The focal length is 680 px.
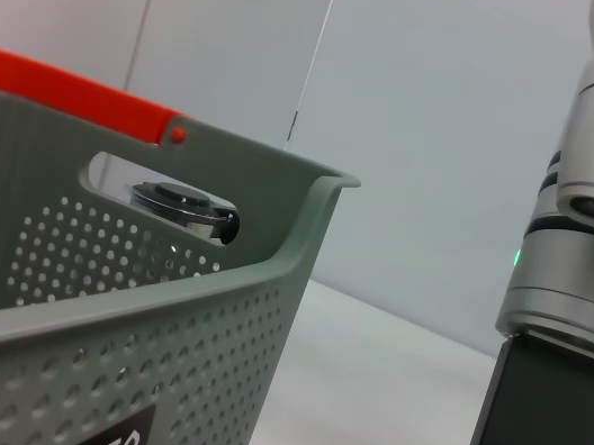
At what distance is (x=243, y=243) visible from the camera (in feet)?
1.246

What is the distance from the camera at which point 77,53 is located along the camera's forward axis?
532 mm

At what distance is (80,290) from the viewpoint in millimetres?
422

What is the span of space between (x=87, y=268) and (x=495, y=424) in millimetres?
250

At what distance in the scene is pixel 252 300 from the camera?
0.881ft

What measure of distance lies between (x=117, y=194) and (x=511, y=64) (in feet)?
1.542

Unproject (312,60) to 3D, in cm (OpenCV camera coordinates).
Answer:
(1.9, -20.8, 87.6)

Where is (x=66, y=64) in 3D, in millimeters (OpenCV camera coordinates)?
(-174, -120, 527)

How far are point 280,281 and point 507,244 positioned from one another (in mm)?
602

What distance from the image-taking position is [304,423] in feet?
1.645

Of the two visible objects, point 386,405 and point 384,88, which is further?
point 384,88

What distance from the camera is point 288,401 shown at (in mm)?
528

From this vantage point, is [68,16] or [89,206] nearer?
[89,206]

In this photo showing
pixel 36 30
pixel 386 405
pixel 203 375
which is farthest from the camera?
pixel 386 405

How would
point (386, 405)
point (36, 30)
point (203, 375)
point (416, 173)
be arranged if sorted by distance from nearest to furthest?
point (203, 375) → point (36, 30) → point (386, 405) → point (416, 173)

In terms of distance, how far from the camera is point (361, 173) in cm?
87.4

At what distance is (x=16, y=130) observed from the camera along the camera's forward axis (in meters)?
0.423

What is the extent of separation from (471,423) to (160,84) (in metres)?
0.409

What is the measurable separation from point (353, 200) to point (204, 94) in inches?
10.57

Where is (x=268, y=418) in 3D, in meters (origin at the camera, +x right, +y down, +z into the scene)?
(-0.020, 0.140, 0.490)

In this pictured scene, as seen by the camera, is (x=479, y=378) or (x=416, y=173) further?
(x=416, y=173)

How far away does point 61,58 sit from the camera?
1.709 feet
